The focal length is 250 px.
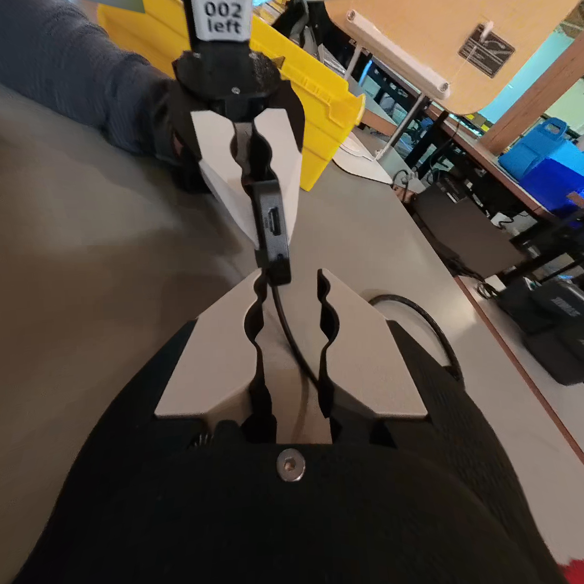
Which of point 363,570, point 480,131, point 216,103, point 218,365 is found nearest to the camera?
point 363,570

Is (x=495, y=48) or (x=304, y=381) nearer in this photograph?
(x=304, y=381)

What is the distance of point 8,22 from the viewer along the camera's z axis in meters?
0.192

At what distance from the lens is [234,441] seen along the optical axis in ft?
0.187

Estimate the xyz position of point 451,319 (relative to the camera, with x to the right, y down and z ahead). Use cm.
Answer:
(21.0, 3.6, 32.6)

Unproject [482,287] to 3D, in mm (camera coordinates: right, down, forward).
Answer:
(332, -9, 431)

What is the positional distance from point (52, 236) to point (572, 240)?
1.824m

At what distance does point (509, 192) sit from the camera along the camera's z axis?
1.440 m

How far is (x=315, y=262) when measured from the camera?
27.0 centimetres

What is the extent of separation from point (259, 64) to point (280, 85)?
0.024 metres

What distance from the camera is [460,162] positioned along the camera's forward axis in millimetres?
1754

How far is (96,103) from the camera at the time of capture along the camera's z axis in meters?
0.218

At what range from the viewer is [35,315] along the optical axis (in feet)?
0.445

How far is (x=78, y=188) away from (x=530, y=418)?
49.2 centimetres

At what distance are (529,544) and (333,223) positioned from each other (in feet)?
1.053

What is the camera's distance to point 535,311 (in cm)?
38.0

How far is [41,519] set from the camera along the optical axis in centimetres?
9.9

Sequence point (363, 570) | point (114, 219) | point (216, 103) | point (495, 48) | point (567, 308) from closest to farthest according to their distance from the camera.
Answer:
point (363, 570)
point (216, 103)
point (114, 219)
point (567, 308)
point (495, 48)

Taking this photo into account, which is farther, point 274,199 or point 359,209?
point 359,209

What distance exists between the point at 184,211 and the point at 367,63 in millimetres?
3533

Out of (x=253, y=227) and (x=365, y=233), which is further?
(x=365, y=233)

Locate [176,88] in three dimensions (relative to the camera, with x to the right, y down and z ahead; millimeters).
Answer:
(-79, -139, 170)

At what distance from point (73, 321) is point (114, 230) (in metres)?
0.077
